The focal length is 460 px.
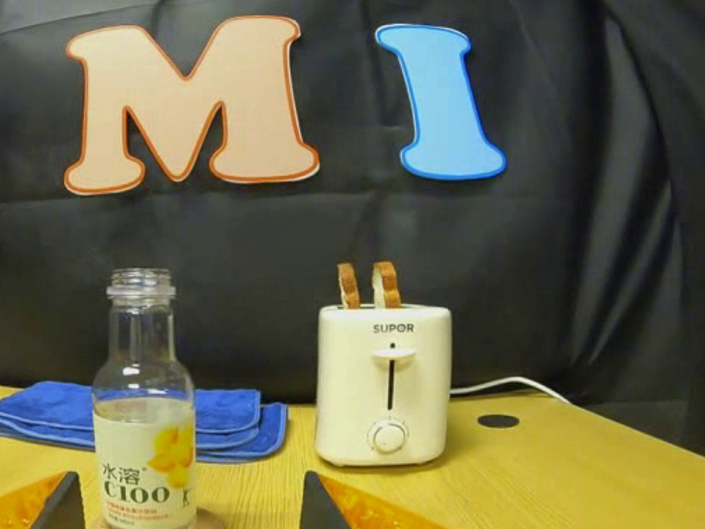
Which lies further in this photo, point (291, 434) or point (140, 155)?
point (140, 155)

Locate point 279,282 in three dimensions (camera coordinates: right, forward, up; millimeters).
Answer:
(-97, 592, -28)

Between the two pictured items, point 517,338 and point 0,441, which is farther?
point 517,338

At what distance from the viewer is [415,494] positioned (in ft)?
1.051

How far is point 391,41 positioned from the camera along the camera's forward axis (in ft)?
2.035

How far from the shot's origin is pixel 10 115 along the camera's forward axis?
0.535 m

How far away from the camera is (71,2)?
21.70 inches

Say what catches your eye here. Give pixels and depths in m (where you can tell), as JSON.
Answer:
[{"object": "cream toaster", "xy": [383, 383], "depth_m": 0.372}, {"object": "uncapped water bottle", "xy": [144, 419]}, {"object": "tabletop", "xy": [566, 503]}]

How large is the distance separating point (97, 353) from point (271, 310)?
275mm

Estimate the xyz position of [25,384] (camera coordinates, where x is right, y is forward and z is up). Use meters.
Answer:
(-0.512, 0.546, -0.223)

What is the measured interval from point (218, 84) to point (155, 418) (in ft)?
1.821

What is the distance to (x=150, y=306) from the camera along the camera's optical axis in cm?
21.9

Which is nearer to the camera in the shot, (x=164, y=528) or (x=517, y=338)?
(x=164, y=528)

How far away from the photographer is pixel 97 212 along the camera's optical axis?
0.558m

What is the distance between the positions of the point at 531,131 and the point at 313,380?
54.4 centimetres

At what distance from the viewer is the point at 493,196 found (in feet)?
2.070

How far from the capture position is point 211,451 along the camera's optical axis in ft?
1.225

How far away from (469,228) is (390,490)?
41.9 cm
